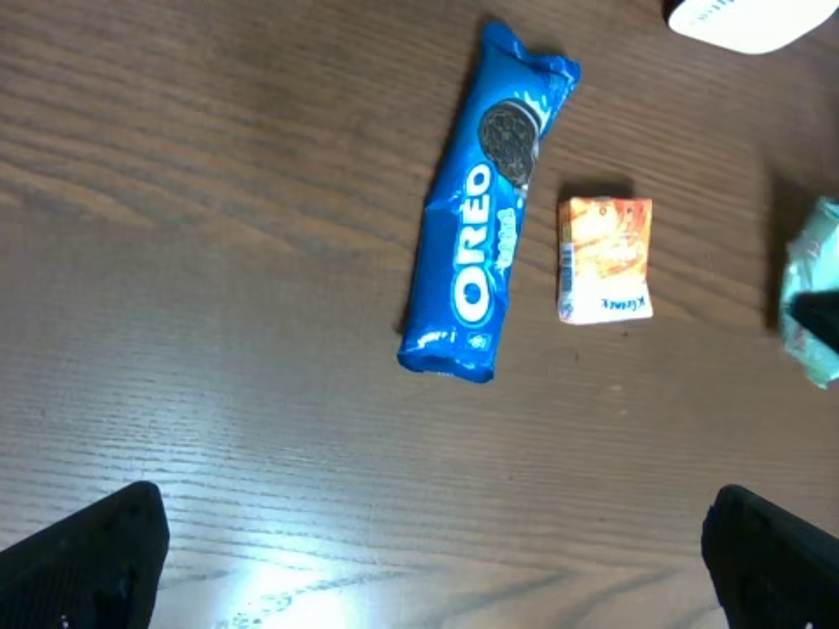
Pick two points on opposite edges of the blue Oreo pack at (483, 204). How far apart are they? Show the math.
True size ≈ 18.6 cm
Endpoints: (435, 371), (528, 54)
Size in pixels = sqrt((528 - 435)^2 + (371 - 54)^2) = 330 px
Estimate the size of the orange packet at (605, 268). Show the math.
True size ≈ 7.2 cm
Endpoints: (605, 198), (605, 320)
Size in pixels = 320 - 198 = 122 px
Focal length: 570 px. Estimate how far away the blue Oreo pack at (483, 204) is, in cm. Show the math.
Distance = focal length * true size / size in pixels = 570 * 18.6 / 330 = 32.1 cm
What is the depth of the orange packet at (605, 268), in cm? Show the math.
Distance = focal length * true size / size in pixels = 570 * 7.2 / 122 = 33.6 cm
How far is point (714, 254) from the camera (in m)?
0.391
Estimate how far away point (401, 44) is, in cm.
31.9
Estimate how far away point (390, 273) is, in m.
0.328
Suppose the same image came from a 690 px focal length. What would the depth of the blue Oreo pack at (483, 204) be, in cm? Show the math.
Distance = focal length * true size / size in pixels = 690 * 18.6 / 330 = 38.9 cm
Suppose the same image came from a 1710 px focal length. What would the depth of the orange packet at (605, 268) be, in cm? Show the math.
Distance = focal length * true size / size in pixels = 1710 * 7.2 / 122 = 100.9 cm
